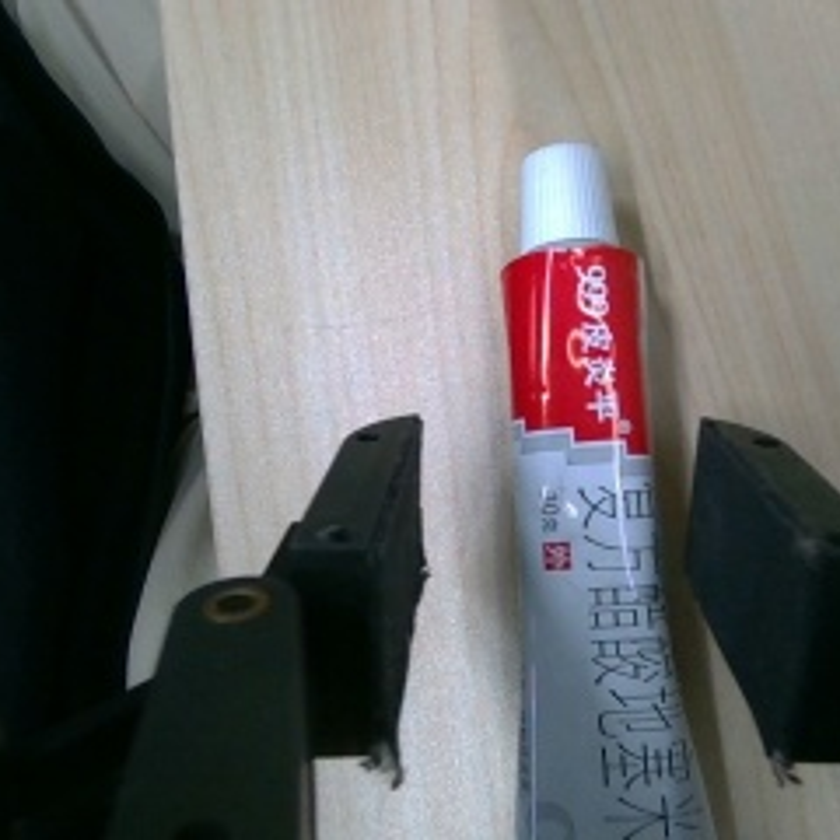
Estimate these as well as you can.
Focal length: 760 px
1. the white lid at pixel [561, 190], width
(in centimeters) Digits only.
1.3
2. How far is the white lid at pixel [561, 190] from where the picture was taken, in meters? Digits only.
0.114
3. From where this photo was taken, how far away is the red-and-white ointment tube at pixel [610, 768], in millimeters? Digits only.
99
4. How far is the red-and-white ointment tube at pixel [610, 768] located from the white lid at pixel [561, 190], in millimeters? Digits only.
81
